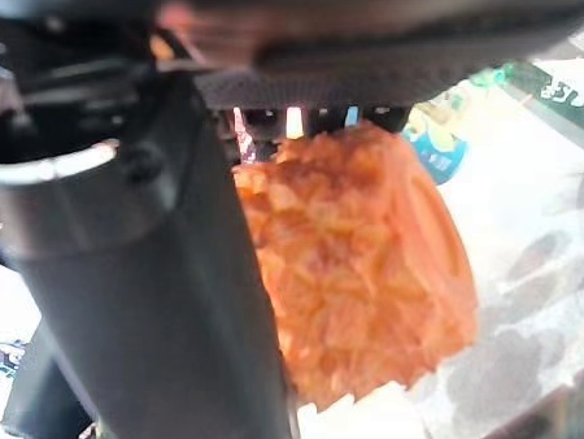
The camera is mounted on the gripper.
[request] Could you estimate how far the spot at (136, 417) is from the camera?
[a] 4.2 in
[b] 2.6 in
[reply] b
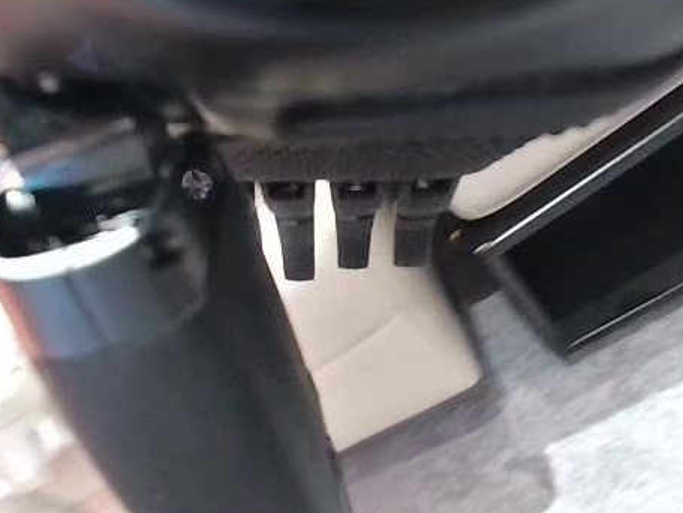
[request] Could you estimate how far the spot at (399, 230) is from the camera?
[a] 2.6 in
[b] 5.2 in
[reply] b
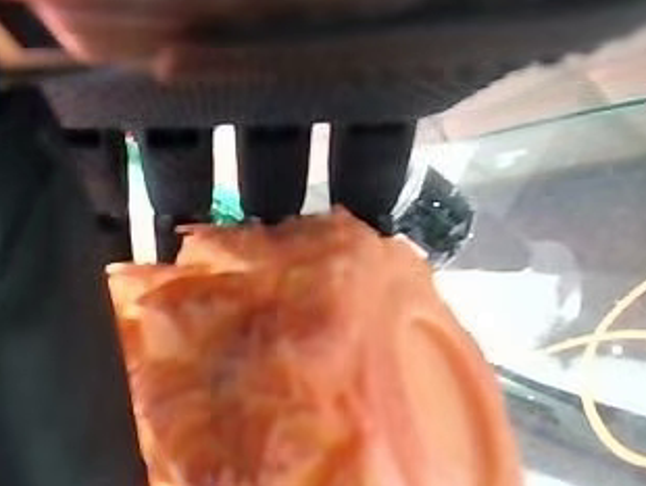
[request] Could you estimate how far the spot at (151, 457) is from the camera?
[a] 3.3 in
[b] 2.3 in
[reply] a
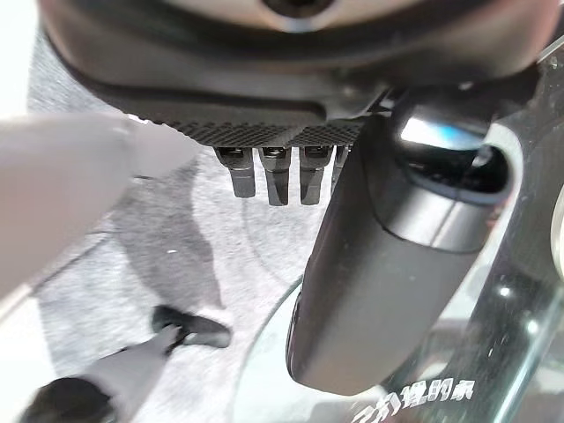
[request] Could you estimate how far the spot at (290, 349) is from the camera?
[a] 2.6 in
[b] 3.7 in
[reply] b
